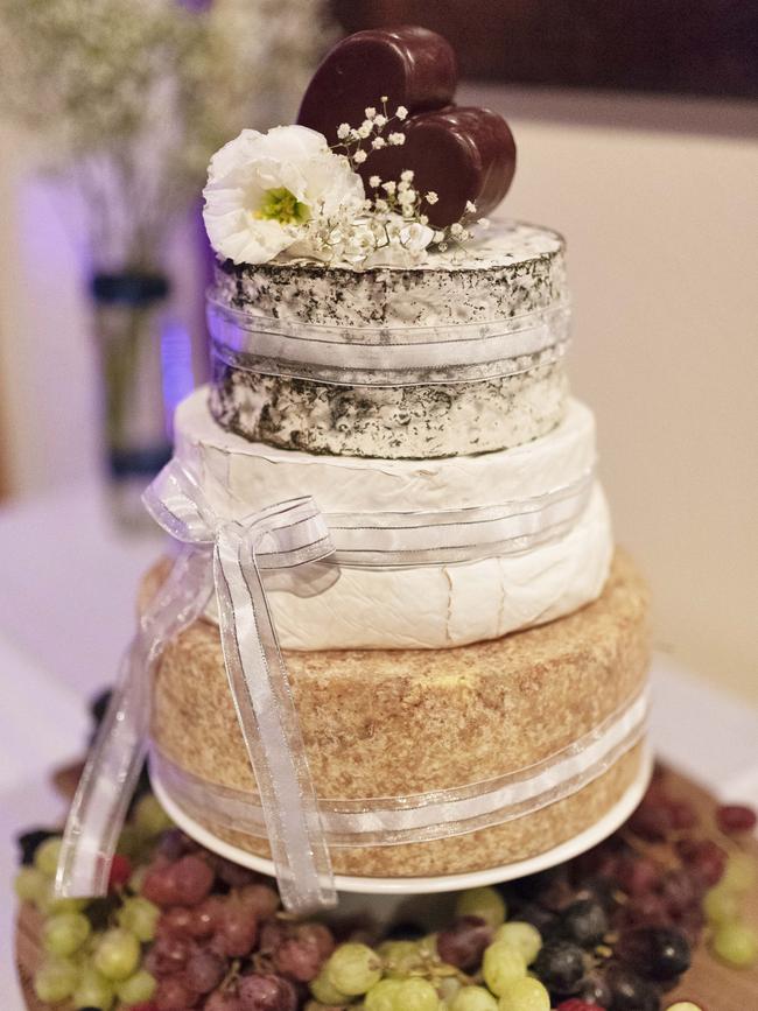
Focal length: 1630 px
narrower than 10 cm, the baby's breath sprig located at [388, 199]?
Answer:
Yes
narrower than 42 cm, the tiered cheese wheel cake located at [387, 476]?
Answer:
Yes
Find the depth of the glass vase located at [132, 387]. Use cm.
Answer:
Around 114 cm
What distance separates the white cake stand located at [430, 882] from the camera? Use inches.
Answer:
Around 25 in
